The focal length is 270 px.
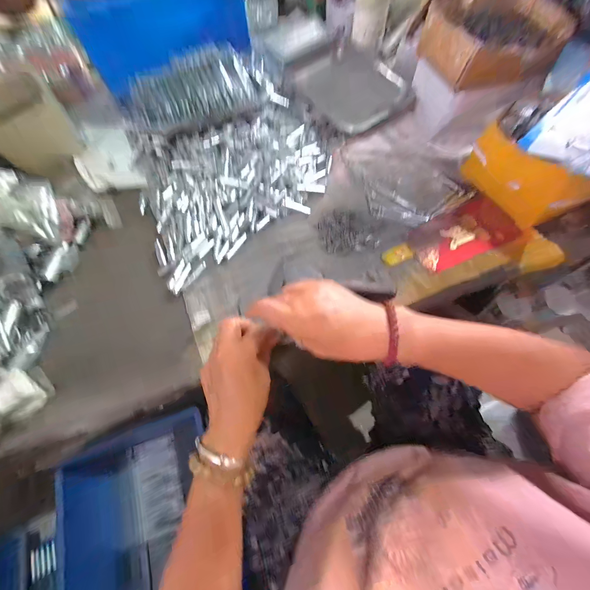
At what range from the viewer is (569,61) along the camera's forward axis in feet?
1.409

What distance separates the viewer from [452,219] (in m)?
0.433

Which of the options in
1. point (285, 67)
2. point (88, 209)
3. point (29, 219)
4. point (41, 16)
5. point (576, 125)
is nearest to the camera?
point (576, 125)

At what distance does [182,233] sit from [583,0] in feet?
2.327

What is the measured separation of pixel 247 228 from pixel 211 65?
325 mm

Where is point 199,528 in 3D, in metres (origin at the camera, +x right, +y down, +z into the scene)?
(-0.096, 0.237, 0.274)

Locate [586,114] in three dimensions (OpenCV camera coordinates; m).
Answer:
(0.358, -0.222, 0.332)

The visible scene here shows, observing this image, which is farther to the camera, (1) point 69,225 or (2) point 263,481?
(1) point 69,225

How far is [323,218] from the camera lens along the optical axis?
459mm

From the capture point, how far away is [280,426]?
43.9 cm

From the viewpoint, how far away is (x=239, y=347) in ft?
1.010

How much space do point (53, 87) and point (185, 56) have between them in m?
0.333

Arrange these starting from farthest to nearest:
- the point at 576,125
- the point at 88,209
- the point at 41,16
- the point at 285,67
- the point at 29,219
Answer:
the point at 41,16 → the point at 285,67 → the point at 88,209 → the point at 29,219 → the point at 576,125

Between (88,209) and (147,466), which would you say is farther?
(147,466)

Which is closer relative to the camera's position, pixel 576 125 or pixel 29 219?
pixel 576 125

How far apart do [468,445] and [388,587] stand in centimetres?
28.1

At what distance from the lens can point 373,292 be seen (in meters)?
0.391

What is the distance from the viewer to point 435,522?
0.253 m

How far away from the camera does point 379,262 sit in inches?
16.35

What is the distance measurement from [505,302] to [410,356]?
2.399 feet

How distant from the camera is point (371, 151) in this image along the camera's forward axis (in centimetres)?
52.0

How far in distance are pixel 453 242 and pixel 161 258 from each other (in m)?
0.466

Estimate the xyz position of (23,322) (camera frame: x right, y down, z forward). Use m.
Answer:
(-0.390, 0.040, 0.387)
